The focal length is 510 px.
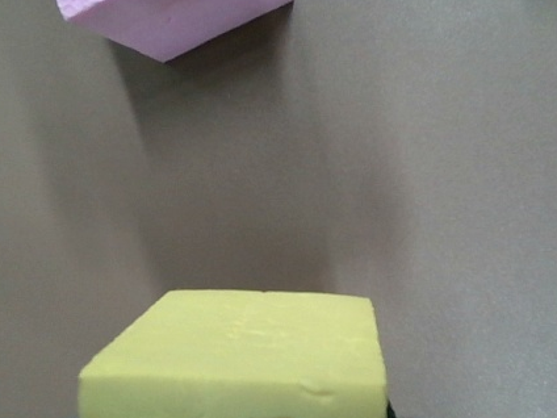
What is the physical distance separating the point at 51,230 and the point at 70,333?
0.046 m

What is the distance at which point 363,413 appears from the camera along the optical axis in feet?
0.316

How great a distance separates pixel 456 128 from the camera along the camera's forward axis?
0.186 m

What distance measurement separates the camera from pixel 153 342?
114 millimetres

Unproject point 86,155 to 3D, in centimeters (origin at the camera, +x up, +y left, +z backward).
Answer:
(2.3, 8.2, -21.9)

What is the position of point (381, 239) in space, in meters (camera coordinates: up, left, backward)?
(-0.012, -0.040, -0.195)

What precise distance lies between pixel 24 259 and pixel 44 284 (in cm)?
1.4

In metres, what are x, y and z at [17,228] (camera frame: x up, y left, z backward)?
(-0.009, 0.116, -0.229)

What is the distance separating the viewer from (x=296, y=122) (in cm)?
19.9

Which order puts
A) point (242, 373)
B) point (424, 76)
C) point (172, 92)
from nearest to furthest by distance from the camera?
1. point (242, 373)
2. point (424, 76)
3. point (172, 92)

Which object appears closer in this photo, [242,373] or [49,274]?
[242,373]

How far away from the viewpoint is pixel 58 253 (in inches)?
8.89

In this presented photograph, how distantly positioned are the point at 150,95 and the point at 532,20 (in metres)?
0.148

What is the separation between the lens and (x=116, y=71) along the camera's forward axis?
0.698ft

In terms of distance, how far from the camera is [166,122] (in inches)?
8.27

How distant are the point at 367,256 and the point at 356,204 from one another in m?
0.021

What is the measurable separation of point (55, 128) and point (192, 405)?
0.162 m

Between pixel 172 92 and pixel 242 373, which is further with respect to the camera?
pixel 172 92

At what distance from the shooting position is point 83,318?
8.90 inches

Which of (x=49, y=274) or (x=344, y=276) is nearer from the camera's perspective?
(x=344, y=276)

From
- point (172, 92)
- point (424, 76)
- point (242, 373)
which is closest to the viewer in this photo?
point (242, 373)

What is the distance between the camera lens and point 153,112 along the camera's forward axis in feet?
0.692

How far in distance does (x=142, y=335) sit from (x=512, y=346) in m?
0.141
